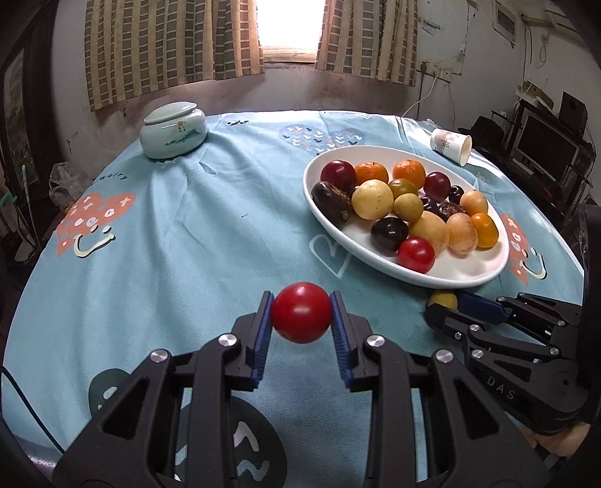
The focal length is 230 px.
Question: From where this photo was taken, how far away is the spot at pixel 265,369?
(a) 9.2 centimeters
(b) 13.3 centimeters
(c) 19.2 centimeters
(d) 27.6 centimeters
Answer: (b)

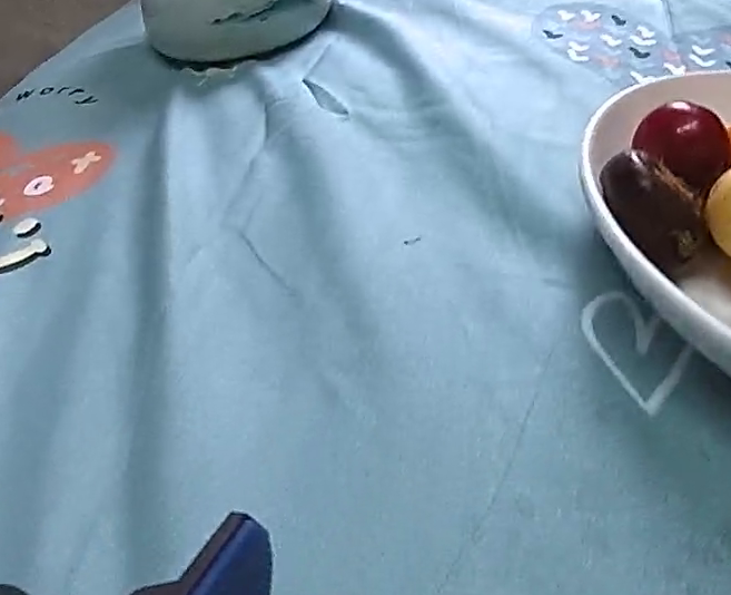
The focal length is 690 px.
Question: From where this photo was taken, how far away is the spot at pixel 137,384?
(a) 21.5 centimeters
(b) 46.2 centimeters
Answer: (a)

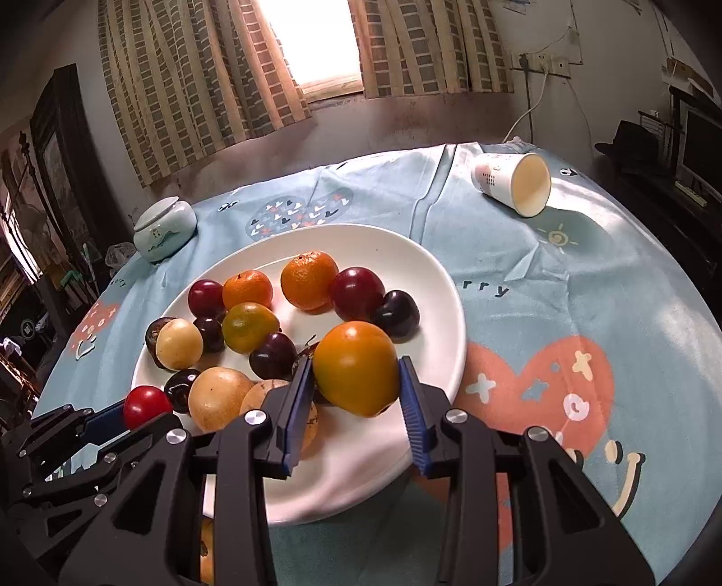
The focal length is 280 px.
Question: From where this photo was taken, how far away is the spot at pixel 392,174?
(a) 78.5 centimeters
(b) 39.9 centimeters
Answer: (b)

